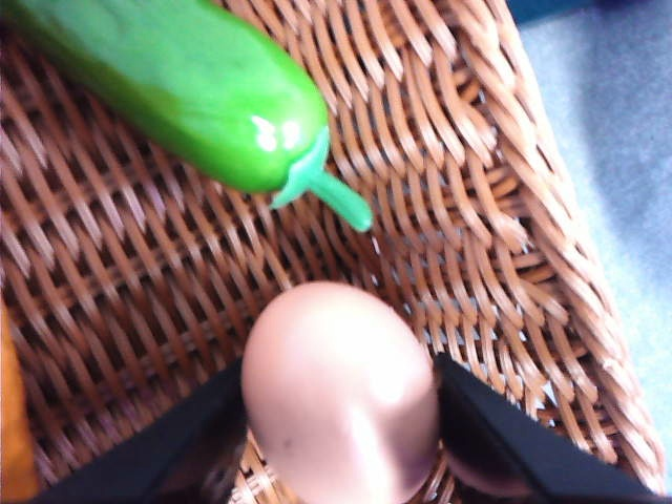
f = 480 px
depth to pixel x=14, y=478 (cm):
8.3
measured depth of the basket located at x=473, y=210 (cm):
11.2
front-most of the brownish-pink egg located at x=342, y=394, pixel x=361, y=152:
brownish-pink egg located at x=342, y=394
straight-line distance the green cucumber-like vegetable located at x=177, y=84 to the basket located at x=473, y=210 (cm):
6.9
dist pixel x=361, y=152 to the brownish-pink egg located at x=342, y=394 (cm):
6.2
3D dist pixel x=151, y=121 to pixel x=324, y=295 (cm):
5.0
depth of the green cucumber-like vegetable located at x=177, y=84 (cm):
9.2
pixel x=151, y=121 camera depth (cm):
9.7
